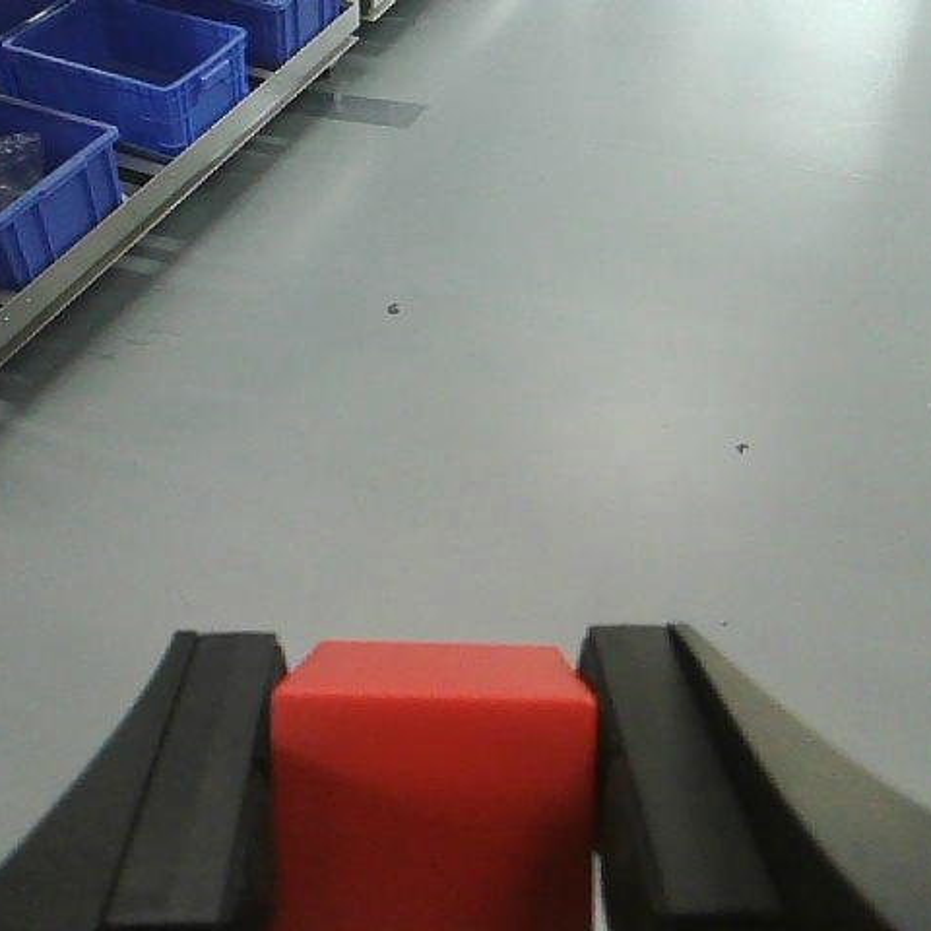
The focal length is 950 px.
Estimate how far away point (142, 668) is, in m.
1.338
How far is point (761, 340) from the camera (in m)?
1.738
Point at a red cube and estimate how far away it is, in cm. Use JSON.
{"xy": [435, 765], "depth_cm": 10.5}
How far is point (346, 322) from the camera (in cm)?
188.7
